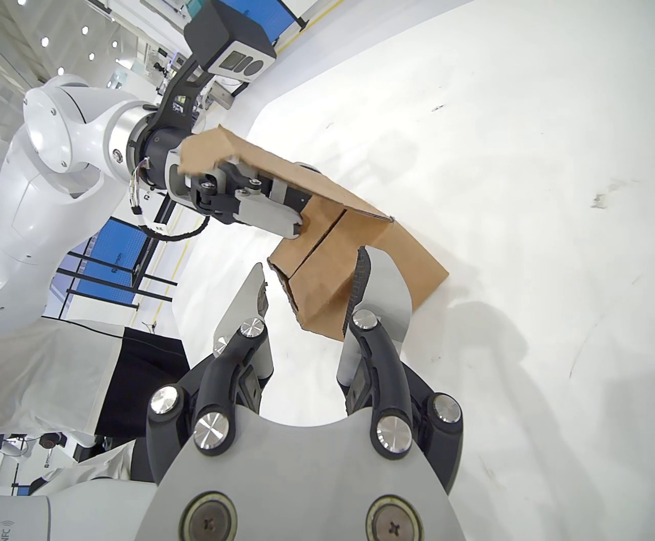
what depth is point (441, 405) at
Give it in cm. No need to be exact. 7 cm, roughly.
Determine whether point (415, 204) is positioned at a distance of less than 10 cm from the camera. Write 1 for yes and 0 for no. 0
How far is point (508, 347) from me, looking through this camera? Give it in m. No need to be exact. That's 0.13 m.
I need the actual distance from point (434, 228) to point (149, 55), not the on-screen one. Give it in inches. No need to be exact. approx 222 in
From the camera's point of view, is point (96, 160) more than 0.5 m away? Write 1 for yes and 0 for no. 0
